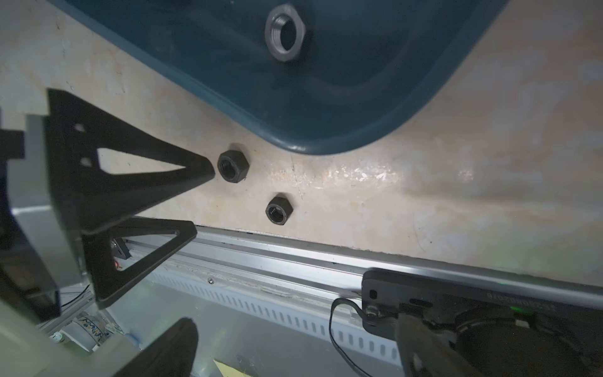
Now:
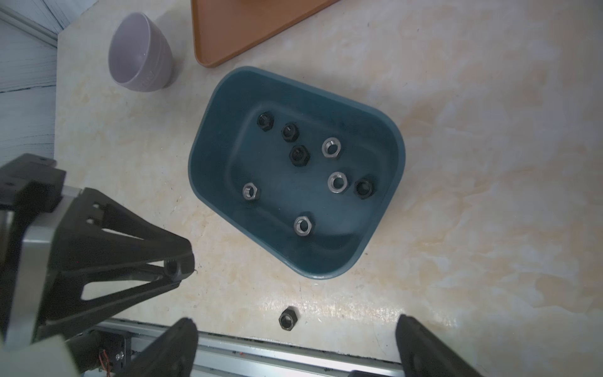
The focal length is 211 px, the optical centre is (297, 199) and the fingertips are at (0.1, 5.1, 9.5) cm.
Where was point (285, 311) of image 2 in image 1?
[274, 200]
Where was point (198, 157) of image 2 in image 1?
out of view
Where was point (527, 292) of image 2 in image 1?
out of view
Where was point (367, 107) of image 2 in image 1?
out of view
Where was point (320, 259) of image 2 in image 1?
[324, 110]
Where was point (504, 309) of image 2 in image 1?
out of view
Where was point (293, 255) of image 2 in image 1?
[273, 111]
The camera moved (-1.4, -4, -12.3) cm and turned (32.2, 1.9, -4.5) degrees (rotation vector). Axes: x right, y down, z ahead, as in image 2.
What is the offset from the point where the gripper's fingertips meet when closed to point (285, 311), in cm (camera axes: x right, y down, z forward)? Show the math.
In image 1: (274, 200)
Lens distortion: small
Corrected for the turn = (274, 200) rotated by (-32.2, -1.9, 4.5) degrees = (256, 331)
Parallax in x = 256 - 285 = -29 px
Pixels from centre = 256 - 297 = -41 px
Depth = (focal length · move right - pixels from centre · move ahead) / parallax = (211 · (-1.4) - (-41) · (-12.3)) / (-29) = (-295.4 - 504.3) / (-29) = -799.7 / (-29) = 27.6 cm
Right of the camera ≈ -1.5 cm
Down from the camera ≈ 13.5 cm
Offset = (right, down, depth) - fingertips = (-1.5, 13.5, 27.6) - (0.1, 5.1, 9.5) = (-1.6, 8.4, 18.1) cm
If I closed now, would that point be between the fingertips? no
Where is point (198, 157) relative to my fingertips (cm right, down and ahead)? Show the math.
In image 1: out of view, so can't triangulate
Estimated depth ≈ 28.8 cm
Right of the camera ≈ -13.5 cm
Down from the camera ≈ -5.4 cm
Offset = (right, down, depth) - fingertips = (-13.5, -5.4, 28.8) - (0.1, 5.1, 9.5) = (-13.6, -10.5, 19.3) cm
If I closed now, would that point be between the fingertips? no
